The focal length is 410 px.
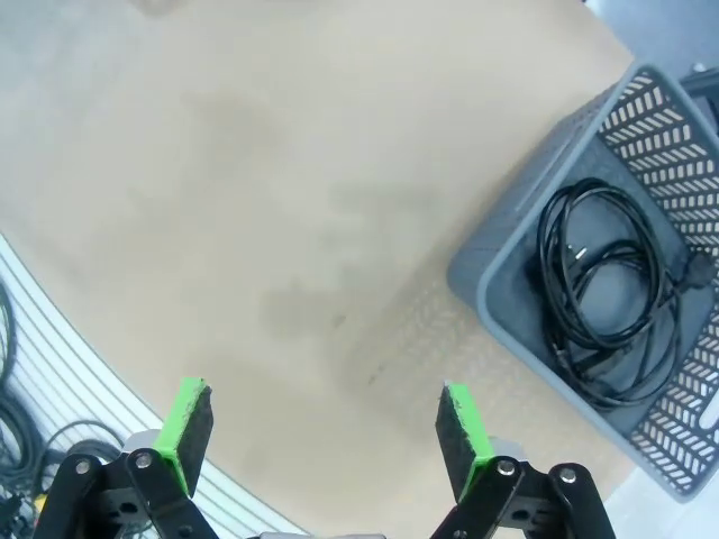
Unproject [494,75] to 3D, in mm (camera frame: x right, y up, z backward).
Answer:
(119, 178, -317)

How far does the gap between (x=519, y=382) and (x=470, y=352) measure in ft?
0.194

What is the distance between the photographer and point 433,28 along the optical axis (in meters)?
0.311

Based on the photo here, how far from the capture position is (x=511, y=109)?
32.0 centimetres

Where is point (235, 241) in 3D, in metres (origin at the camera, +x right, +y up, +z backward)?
(-0.104, 0.030, -0.330)

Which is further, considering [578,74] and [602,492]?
[602,492]

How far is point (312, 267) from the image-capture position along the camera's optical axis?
0.333 meters

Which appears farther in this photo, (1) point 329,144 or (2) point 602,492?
(2) point 602,492

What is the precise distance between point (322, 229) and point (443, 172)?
11.0 centimetres

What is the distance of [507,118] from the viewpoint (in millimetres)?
321

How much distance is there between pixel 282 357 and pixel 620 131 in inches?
13.94

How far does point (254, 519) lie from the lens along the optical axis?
0.513 metres

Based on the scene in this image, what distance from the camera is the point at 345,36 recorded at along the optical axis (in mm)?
312

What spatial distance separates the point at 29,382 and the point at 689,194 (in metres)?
0.888

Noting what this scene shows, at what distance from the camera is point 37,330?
0.487 meters

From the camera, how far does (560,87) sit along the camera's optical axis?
0.318m

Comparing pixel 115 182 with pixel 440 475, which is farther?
pixel 440 475

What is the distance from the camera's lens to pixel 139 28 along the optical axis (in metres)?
0.307

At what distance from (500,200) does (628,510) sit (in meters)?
0.487

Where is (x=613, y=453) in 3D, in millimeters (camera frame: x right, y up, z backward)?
(277, -191, -357)

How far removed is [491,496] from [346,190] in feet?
0.914
